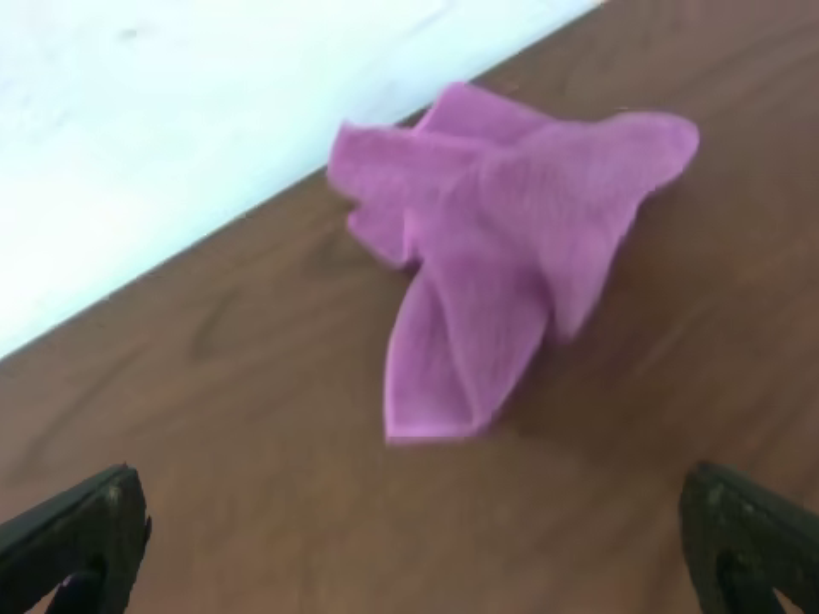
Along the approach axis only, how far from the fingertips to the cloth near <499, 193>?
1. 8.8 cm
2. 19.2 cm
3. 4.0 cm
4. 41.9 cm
2
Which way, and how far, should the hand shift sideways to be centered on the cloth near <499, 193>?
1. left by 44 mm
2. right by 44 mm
2
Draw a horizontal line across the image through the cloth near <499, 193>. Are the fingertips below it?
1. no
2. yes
2
